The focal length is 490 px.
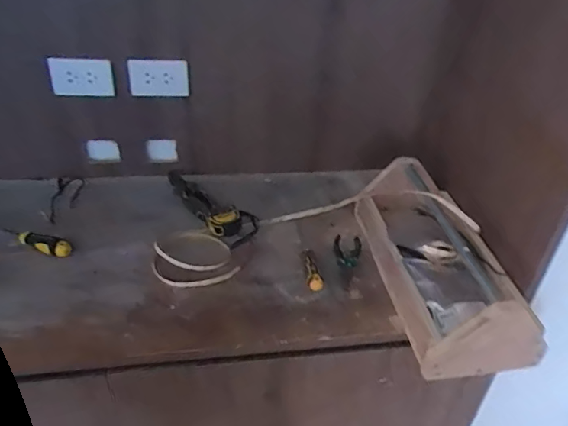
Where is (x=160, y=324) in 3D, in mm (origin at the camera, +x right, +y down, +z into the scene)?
(-206, 187, 830)

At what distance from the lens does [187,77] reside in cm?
103.8

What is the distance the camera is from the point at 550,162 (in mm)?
995

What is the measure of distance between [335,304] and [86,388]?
43.4 centimetres

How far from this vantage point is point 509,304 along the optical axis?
0.704 m

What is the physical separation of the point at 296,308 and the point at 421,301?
0.216 m

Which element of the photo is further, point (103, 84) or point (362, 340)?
point (103, 84)

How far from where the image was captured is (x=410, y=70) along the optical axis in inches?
42.44

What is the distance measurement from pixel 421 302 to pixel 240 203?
19.31 inches

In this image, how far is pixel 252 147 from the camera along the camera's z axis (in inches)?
47.13

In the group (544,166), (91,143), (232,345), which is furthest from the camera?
(91,143)

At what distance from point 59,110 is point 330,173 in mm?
646

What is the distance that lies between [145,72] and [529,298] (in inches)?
33.51

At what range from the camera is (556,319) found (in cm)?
110.2

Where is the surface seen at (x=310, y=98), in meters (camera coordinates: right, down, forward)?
(0.061, -0.261, 1.123)

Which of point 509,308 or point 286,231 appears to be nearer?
point 509,308

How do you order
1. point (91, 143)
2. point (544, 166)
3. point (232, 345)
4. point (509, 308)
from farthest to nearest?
1. point (91, 143)
2. point (544, 166)
3. point (232, 345)
4. point (509, 308)

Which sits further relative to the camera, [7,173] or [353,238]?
[7,173]

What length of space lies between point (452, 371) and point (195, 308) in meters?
0.438

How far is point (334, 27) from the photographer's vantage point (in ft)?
3.157

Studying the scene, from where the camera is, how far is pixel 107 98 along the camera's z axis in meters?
1.054

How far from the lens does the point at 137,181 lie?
1.166 meters

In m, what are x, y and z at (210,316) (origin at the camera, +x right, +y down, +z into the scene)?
(-0.125, 0.176, 0.840)
